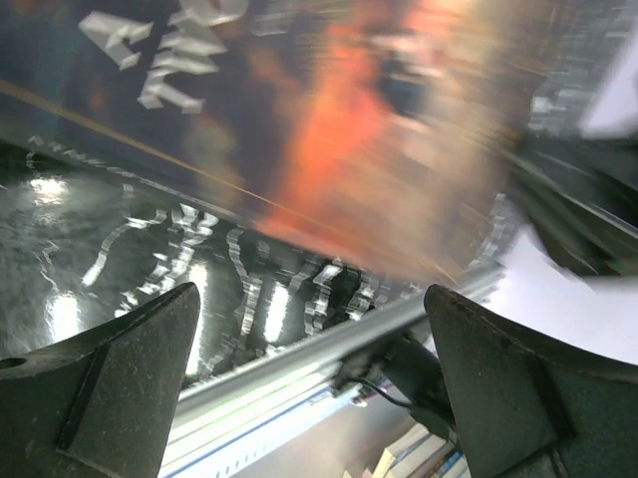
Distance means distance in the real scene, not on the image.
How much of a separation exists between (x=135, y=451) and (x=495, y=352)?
0.092 meters

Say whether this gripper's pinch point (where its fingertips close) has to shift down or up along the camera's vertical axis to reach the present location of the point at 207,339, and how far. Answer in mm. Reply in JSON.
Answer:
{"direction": "down", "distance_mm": 47}

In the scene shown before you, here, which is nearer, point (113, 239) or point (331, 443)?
point (113, 239)

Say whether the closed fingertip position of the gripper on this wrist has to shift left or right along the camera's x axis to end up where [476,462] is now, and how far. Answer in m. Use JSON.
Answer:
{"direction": "right", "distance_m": 0.044}

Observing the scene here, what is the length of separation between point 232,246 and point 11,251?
0.107m

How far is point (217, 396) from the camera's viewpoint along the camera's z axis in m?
0.313

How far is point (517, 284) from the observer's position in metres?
0.679

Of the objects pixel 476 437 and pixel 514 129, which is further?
pixel 514 129

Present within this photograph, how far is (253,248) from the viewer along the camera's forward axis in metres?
0.246

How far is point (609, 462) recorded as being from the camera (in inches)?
2.43

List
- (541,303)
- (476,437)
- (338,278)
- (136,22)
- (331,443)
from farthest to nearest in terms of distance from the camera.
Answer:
(541,303) → (331,443) → (338,278) → (136,22) → (476,437)

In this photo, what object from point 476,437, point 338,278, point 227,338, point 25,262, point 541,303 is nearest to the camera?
point 476,437

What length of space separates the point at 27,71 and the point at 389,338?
1.417ft

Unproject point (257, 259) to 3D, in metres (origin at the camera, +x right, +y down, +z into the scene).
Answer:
(-0.041, 0.011, 0.254)

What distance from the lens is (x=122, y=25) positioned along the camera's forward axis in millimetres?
137

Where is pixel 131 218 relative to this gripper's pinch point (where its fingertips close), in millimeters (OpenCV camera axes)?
(-87, -31, 33)

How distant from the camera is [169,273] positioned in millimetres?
214

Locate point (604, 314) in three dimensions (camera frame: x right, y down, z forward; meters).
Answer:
(0.432, 0.109, 0.585)

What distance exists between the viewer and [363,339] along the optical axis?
0.438 meters

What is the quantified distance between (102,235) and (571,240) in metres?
0.222

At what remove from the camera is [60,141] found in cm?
14.6

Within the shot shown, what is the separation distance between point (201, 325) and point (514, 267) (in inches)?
23.34

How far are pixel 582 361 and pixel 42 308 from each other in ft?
0.678

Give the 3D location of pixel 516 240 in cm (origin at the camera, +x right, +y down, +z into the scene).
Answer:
(32.1, -0.4, 63.2)

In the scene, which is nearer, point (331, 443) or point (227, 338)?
point (227, 338)

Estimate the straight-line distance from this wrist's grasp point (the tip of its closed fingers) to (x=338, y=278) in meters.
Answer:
0.184

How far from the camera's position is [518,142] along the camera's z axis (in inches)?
7.04
